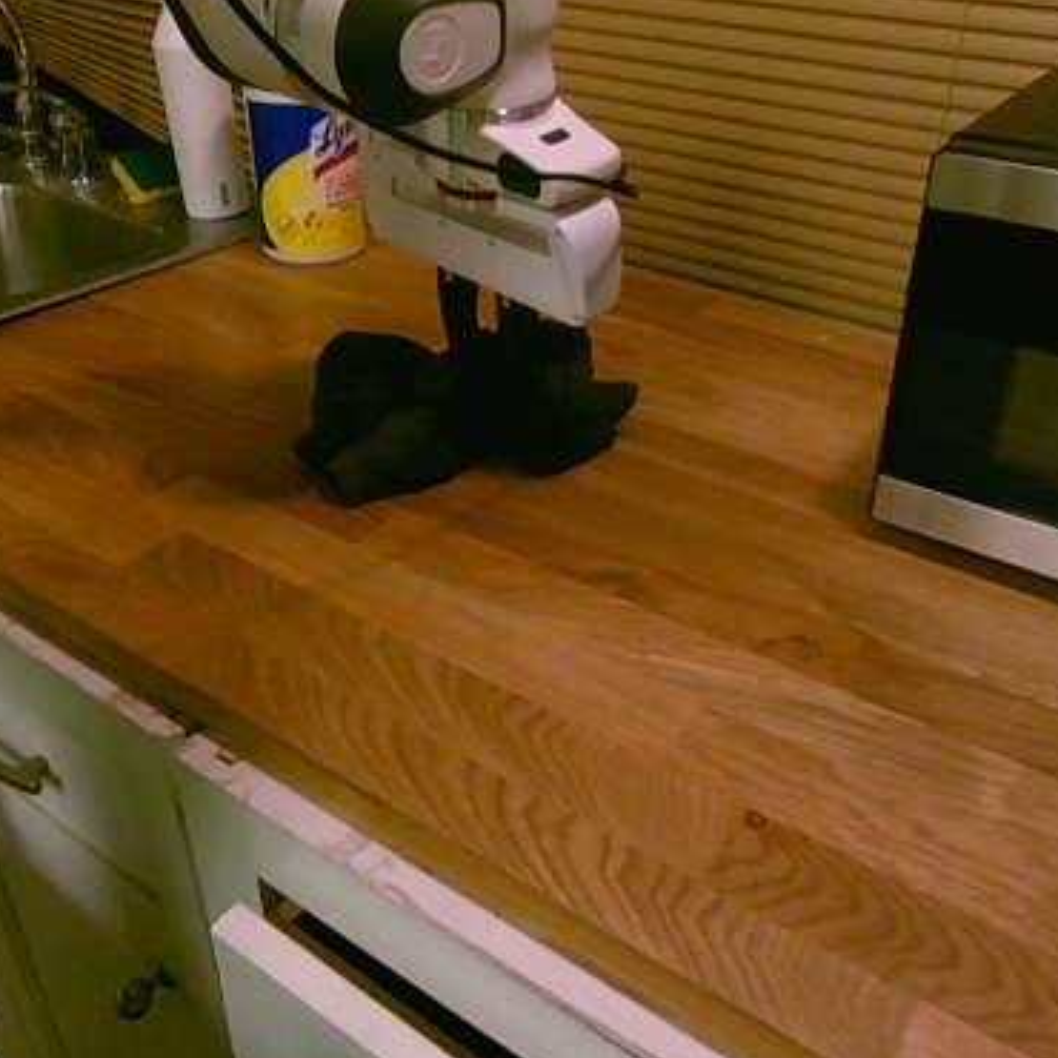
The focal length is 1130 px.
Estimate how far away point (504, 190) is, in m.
0.65
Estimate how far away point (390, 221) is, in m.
0.77
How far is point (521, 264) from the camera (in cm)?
69.3
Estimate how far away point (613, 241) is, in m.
0.67
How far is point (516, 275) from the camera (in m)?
0.70
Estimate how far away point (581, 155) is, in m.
0.65
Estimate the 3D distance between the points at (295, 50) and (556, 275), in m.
0.20
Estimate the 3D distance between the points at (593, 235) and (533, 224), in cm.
4.0
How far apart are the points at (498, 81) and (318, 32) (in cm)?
11.9
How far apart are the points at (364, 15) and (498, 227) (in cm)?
18.3
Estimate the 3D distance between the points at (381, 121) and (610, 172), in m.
0.14
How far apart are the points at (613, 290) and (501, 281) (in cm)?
7.6
